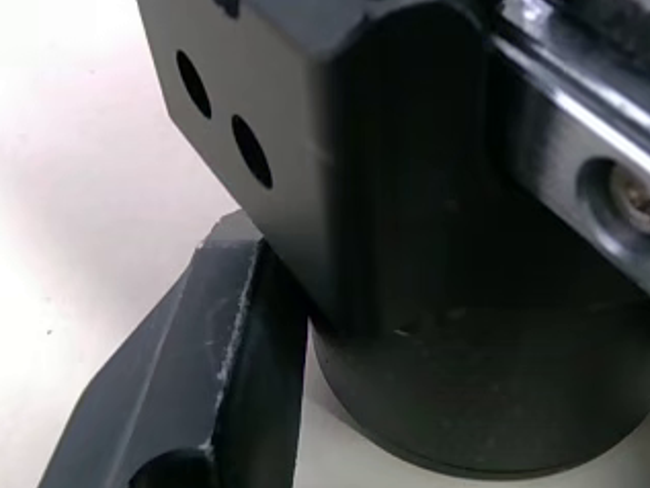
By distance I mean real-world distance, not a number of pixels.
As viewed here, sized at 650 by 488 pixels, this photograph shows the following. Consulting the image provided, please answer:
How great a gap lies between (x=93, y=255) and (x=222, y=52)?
63mm

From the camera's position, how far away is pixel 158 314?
0.069 meters

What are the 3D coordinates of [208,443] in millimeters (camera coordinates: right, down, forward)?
(-8, 14, 58)

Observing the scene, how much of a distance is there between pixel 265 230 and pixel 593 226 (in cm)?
2.4

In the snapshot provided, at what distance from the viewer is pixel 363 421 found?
8.8 cm

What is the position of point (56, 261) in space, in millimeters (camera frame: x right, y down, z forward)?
(-35, 2, 112)

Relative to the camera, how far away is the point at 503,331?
6.3 cm

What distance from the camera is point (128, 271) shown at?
0.360 feet

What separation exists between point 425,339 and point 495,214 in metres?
0.016

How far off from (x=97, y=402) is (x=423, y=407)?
28 mm

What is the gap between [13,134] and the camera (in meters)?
0.129

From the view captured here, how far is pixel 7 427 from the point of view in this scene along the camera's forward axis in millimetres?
98

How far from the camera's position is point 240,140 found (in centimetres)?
5.7

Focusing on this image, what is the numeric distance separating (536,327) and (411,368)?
13 millimetres

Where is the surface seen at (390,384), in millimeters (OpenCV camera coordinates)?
(6, 13, 75)

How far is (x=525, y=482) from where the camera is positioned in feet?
0.287

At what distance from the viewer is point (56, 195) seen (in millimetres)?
120
